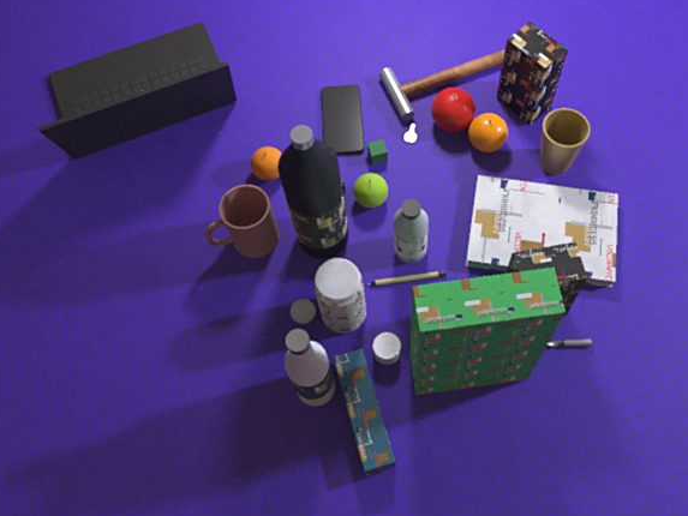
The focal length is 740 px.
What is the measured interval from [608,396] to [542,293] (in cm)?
33.8

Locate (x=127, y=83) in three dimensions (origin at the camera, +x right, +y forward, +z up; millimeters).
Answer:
(-411, 1433, 334)

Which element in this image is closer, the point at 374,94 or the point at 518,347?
the point at 518,347

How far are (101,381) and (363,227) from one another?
0.486 m

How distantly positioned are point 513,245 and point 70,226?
76.5 cm

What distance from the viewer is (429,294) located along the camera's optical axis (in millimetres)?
904

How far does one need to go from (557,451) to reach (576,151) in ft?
1.607

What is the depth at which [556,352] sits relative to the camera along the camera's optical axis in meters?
1.168

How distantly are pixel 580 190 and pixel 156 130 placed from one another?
778mm

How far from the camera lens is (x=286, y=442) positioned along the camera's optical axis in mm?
1143

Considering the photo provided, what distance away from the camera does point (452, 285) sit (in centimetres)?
90.7

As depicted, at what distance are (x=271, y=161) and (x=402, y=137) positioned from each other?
9.74 inches

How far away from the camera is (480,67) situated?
1386 millimetres

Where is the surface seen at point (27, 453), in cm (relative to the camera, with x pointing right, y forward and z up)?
(-47.4, 116.7, -29.2)

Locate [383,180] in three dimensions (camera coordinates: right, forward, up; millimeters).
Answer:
(68, 1269, 133)

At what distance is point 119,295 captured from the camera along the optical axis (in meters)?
1.264

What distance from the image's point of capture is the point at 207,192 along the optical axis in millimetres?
1335

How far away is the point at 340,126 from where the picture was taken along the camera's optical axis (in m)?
1.365

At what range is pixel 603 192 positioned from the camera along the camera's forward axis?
4.106 ft
